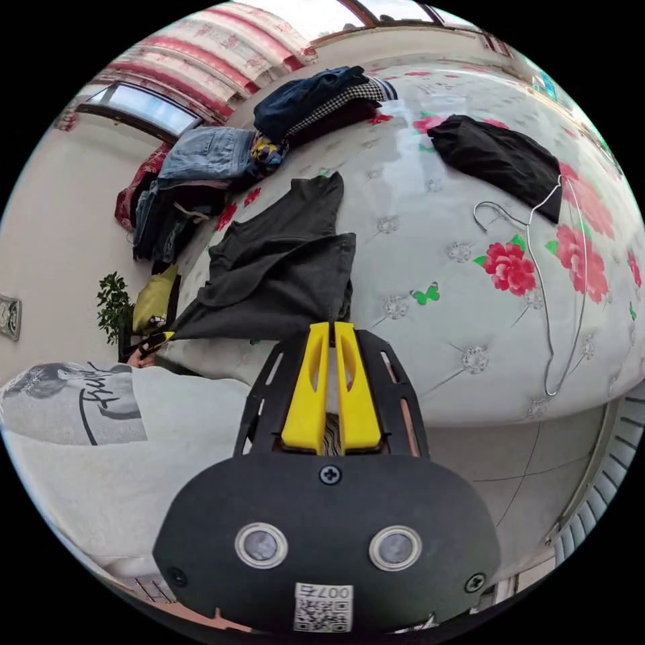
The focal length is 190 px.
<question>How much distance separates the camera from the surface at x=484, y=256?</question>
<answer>roughly 18.1 centimetres</answer>
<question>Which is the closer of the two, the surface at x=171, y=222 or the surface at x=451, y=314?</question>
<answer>the surface at x=451, y=314</answer>
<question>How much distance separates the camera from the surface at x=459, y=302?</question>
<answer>roughly 19.2 centimetres</answer>
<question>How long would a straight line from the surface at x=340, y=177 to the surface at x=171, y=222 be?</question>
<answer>roughly 86.9 centimetres</answer>
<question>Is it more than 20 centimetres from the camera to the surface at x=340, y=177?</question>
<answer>yes</answer>
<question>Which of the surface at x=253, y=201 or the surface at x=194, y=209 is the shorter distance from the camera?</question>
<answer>the surface at x=253, y=201</answer>
